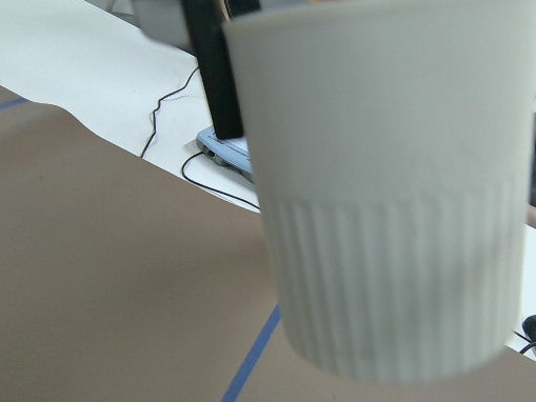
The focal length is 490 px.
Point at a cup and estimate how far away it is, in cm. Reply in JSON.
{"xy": [386, 102], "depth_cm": 10.4}
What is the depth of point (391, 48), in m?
0.10
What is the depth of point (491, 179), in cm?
11.8
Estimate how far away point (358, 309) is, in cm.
12.9
